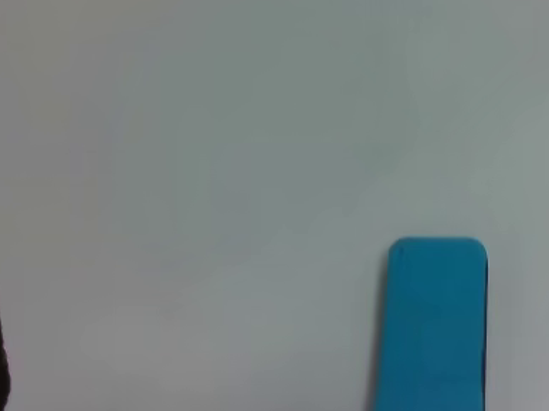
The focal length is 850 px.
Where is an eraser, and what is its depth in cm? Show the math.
Position in the image: (430, 359)
Edge pixels: (376, 344), (486, 347)
Span in pixels = sqrt((486 - 376)**2 + (347 - 344)**2) = 110 px
Real span ~ 5.4 cm
Depth = focal length * real span / span in pixels = 850 * 5.4 / 110 = 41.7 cm
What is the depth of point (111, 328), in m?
0.48
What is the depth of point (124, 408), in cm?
44.3
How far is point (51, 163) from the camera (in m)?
0.57
